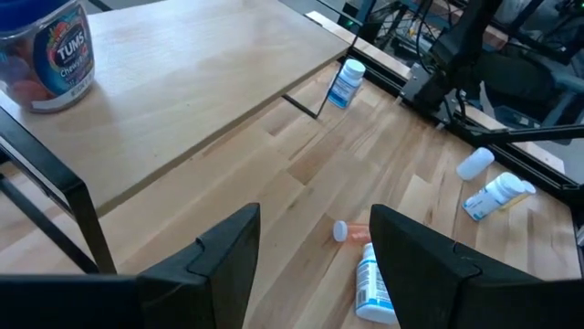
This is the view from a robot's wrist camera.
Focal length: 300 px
Does the point at 318,207 lie beyond 22 centimetres of the camera? Return JSON.
=> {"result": true}
Is the point at 48,185 more remote from the camera than the point at 486,200? Return JSON.
=> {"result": false}
how far between the point at 486,200 and the point at 318,207
Report lengths in cm. No need to be exact. Return JSON.
=> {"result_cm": 28}
If I'm looking through this camera, how far away is the point at 376,274 in cm? No need to be exact. Return JSON.
=> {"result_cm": 33}
What's the distance from my viewpoint to the point at 190,285 in cm? No need to be exact. Return JSON.
=> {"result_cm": 5}
The point at 300,43 — depth in cm? No need to be exact. Return JSON.
=> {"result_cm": 39}
What is the depth value of the point at 354,272 in cm? No need to be exact. Return JSON.
=> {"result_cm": 37}
How far from the point at 300,43 is the point at 354,272 in cm? No need to be exact. Return JSON.
=> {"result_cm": 30}
